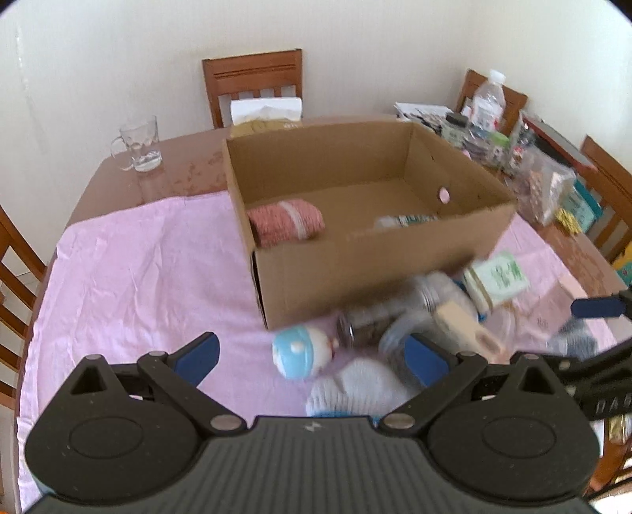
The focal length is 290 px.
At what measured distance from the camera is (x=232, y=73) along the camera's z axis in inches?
34.82

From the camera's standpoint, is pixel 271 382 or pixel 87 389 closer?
pixel 87 389

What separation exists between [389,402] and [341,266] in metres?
0.109

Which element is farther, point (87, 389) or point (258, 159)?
point (258, 159)

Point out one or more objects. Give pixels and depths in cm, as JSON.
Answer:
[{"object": "blue toy", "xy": [302, 352], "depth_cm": 21.5}]

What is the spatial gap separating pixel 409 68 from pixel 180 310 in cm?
139.8

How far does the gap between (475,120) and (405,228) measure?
417 millimetres

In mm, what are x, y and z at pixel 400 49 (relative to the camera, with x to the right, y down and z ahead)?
(393, -975, 1020)

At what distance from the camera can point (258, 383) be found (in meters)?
0.236

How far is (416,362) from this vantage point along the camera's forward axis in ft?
0.393

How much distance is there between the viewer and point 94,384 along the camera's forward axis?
7.2 centimetres

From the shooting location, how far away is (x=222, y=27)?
77.2 cm

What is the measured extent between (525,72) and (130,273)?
1506 mm

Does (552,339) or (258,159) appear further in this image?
(258,159)

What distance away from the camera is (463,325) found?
0.212m

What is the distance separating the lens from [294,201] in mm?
356

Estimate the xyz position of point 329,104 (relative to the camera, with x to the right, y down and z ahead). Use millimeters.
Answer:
(71, -701, 1146)

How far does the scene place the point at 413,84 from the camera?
1162 mm
